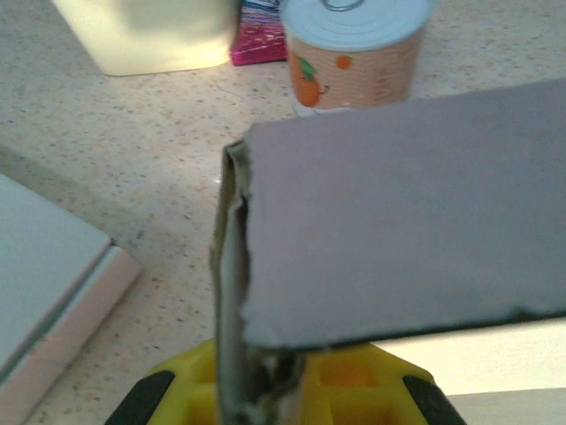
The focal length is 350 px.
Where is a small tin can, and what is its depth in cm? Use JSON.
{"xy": [352, 49], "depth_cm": 15.6}
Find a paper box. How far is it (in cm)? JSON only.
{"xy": [65, 274], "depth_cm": 14.4}
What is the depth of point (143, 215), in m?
0.20
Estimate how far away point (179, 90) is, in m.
0.25
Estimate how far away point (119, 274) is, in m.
0.16
